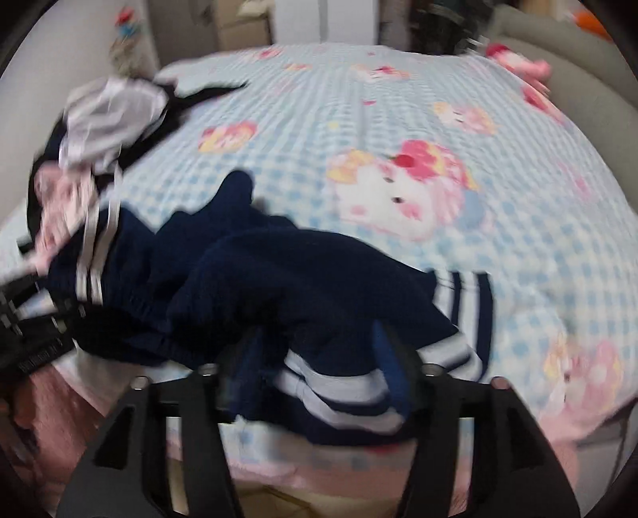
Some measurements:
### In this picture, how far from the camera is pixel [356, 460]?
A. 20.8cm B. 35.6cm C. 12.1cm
C

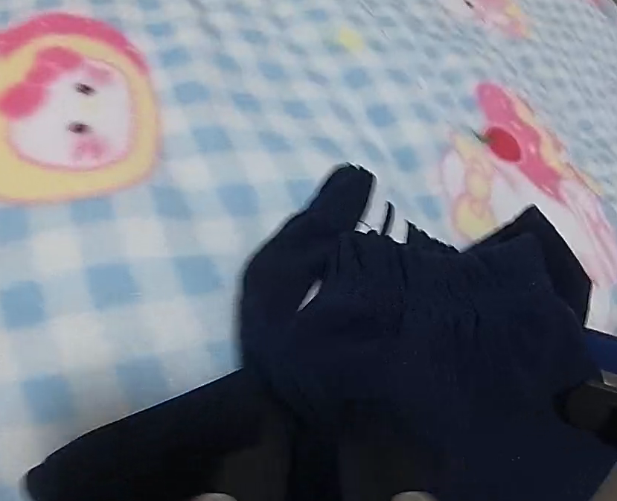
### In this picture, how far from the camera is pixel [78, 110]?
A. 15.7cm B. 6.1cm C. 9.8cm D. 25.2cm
A

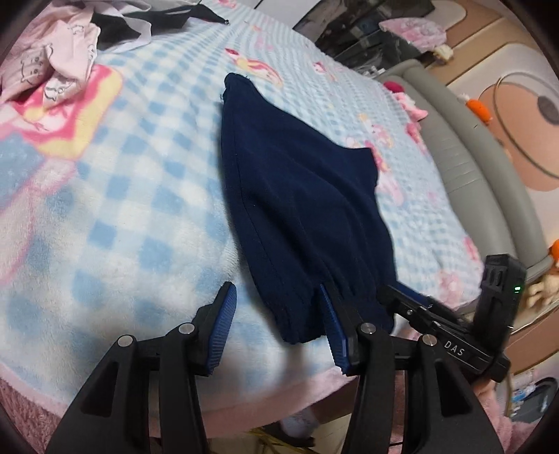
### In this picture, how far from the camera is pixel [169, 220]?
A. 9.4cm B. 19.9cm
A

